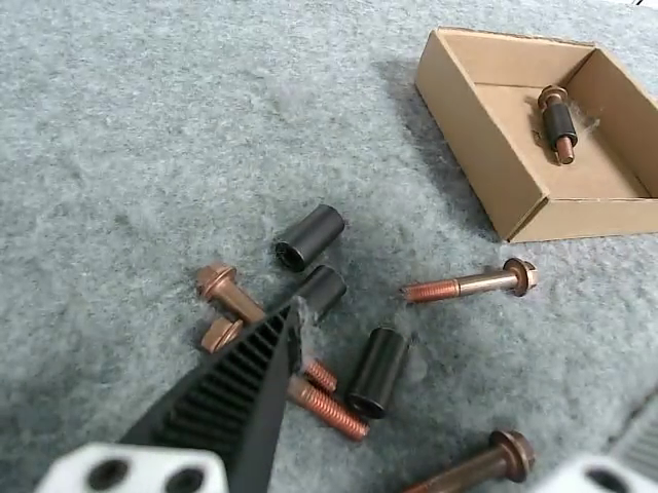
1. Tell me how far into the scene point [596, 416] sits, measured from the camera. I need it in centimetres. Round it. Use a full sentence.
The estimated depth of point [596, 416] from the camera is 20 cm.
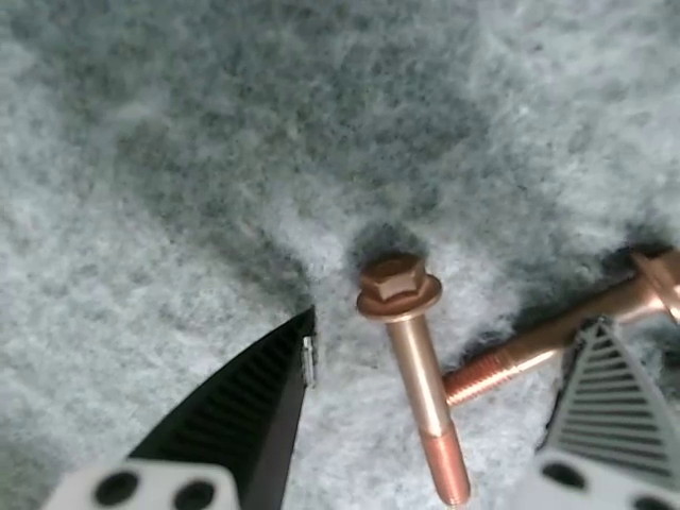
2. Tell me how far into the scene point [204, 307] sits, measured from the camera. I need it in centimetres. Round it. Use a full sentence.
The estimated depth of point [204, 307] from the camera is 13 cm.
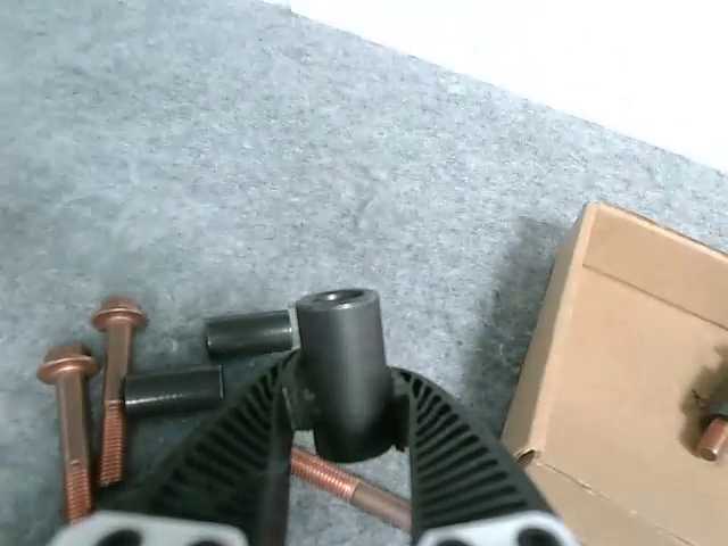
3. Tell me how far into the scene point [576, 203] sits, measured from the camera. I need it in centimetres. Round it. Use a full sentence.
The estimated depth of point [576, 203] from the camera is 33 cm.
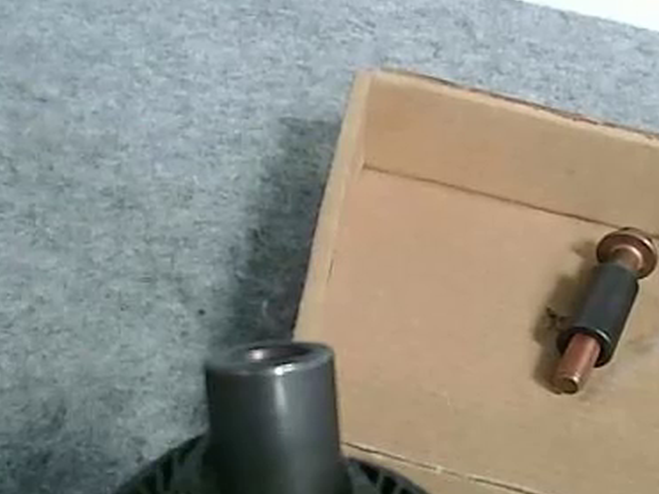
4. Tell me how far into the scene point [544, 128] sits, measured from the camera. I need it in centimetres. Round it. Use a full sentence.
The estimated depth of point [544, 128] from the camera is 29 cm.
